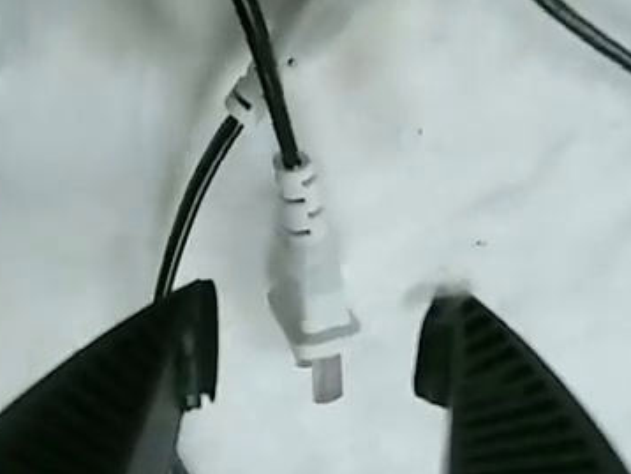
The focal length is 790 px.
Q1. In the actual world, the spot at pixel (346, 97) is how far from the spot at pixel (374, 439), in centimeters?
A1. 8.3 centimeters.

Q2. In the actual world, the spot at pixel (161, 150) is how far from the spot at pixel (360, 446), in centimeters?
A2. 8.5 centimeters.

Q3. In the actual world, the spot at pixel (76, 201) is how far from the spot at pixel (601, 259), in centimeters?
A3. 11.4 centimeters.

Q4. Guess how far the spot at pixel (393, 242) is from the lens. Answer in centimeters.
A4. 17.2 centimeters.

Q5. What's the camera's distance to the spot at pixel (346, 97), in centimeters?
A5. 15.9 centimeters.

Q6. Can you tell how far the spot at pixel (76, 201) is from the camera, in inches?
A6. 6.3 inches.

